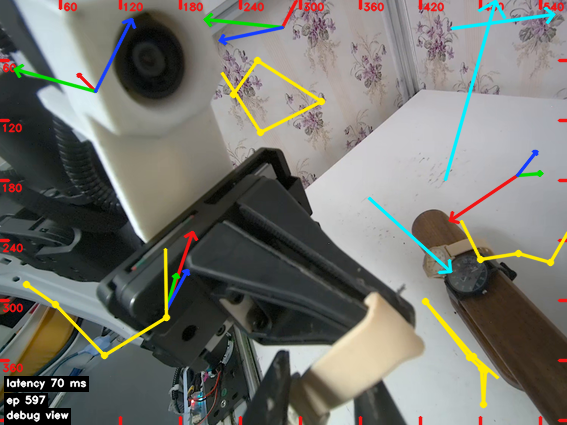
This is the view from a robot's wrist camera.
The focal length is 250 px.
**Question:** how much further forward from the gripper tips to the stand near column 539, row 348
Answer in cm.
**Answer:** 7.9 cm.

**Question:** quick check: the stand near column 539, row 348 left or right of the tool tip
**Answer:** Right.

